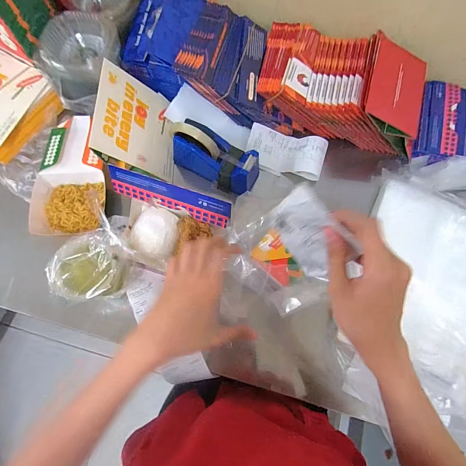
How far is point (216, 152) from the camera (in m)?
0.484
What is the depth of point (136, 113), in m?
0.521
